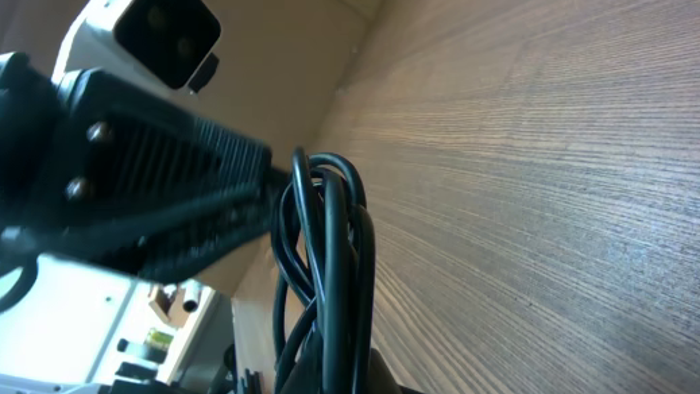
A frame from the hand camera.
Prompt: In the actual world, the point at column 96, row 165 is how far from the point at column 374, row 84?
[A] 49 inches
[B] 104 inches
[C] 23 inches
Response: C

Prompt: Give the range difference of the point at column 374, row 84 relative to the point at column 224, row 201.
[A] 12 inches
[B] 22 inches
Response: B

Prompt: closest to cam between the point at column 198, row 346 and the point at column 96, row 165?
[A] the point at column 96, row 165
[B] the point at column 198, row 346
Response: A

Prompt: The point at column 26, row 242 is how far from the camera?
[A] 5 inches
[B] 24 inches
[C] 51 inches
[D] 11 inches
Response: A

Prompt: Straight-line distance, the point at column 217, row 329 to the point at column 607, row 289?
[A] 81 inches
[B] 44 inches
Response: A

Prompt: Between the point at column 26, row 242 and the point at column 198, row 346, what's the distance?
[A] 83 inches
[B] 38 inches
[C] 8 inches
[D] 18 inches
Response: A

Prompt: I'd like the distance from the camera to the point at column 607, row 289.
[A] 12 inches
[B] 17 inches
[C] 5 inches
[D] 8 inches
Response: D

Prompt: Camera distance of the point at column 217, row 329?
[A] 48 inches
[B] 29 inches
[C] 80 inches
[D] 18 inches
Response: C

